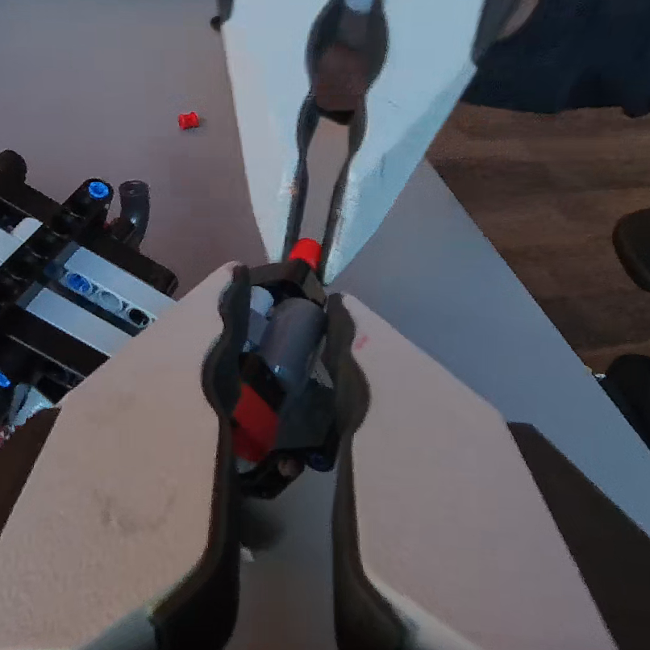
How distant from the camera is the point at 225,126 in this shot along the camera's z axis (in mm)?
340

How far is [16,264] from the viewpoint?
0.138 m

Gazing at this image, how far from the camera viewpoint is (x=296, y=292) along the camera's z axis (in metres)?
0.143

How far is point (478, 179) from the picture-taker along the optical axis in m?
1.734

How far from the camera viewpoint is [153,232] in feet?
0.891

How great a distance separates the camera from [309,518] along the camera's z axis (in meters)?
0.194

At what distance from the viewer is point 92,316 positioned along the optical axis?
142 millimetres

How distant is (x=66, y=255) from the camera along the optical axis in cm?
14.7

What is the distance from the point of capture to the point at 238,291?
125 millimetres
